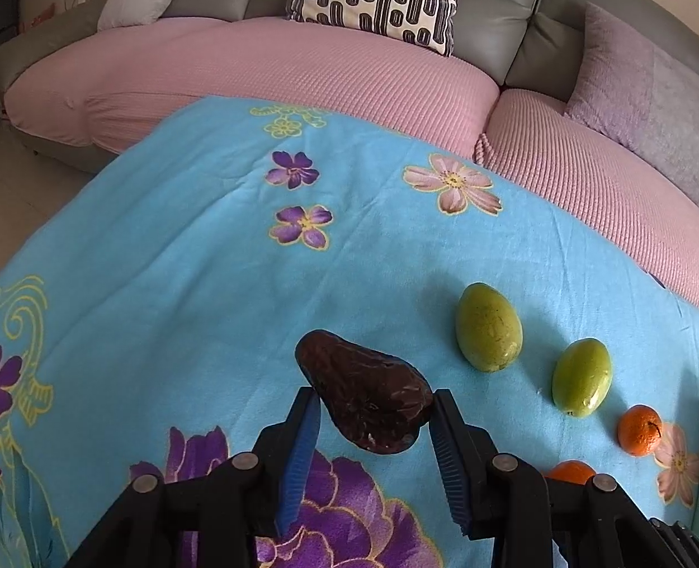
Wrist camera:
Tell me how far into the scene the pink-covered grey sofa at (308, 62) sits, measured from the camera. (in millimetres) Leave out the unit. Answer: 436
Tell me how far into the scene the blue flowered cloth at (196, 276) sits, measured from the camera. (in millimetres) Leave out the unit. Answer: 189
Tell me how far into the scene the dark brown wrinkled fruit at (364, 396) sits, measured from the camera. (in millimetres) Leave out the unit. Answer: 107
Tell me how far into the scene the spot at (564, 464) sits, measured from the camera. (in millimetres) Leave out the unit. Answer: 135
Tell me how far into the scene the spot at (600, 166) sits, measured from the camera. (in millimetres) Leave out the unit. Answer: 394
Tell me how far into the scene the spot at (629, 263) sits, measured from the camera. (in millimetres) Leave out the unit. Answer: 263
